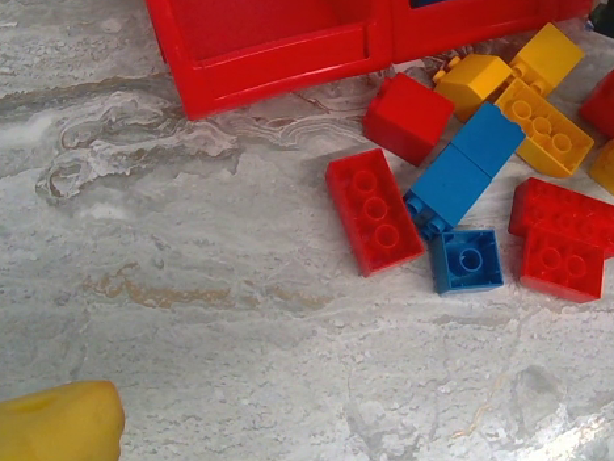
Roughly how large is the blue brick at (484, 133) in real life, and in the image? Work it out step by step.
Actual span ~ 3.1 cm
Edges: (469, 121), (510, 155)
Span in the image = sqrt((510 - 469)**2 + (155 - 121)**2) = 53 px
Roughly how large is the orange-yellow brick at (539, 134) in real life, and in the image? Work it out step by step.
Actual span ~ 6.4 cm
Edges: (499, 100), (578, 166)
Span in the image = sqrt((578 - 499)**2 + (166 - 100)**2) = 103 px
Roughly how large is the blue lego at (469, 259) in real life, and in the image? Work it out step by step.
Actual span ~ 3.7 cm
Edges: (433, 266), (499, 255)
Span in the image = sqrt((499 - 433)**2 + (266 - 255)**2) = 67 px
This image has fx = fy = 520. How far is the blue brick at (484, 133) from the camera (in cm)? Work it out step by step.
Depth = focal length * actual span / span in the image = 520 * 3.1 / 53 = 30.4 cm
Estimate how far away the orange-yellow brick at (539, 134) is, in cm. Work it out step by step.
Depth = focal length * actual span / span in the image = 520 * 6.4 / 103 = 32.3 cm
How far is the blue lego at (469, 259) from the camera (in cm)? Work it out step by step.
Depth = focal length * actual span / span in the image = 520 * 3.7 / 67 = 28.7 cm
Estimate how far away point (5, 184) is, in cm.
26.2
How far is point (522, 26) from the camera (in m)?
0.33
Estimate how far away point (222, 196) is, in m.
0.28
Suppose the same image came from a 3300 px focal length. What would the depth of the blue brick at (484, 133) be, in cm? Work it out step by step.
Depth = focal length * actual span / span in the image = 3300 * 3.1 / 53 = 193.0 cm
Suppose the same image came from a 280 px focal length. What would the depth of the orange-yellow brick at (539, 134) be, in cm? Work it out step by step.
Depth = focal length * actual span / span in the image = 280 * 6.4 / 103 = 17.4 cm
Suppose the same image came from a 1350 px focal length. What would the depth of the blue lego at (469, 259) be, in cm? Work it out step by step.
Depth = focal length * actual span / span in the image = 1350 * 3.7 / 67 = 74.6 cm
